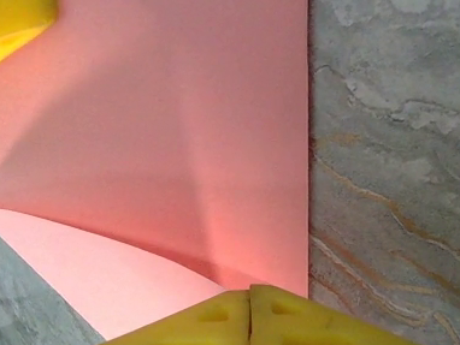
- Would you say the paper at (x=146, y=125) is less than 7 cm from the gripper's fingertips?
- yes
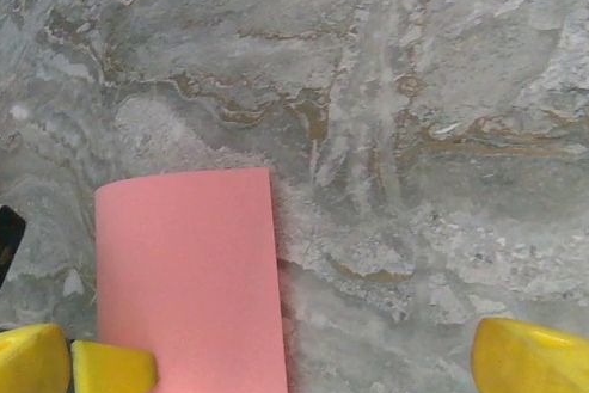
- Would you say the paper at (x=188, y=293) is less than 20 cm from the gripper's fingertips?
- yes
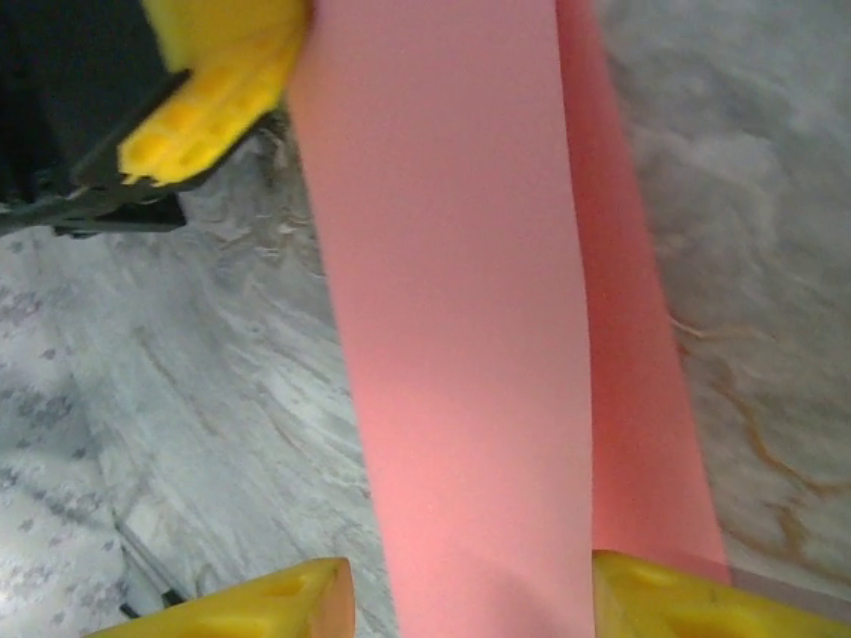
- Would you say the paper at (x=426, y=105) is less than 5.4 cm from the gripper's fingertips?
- no
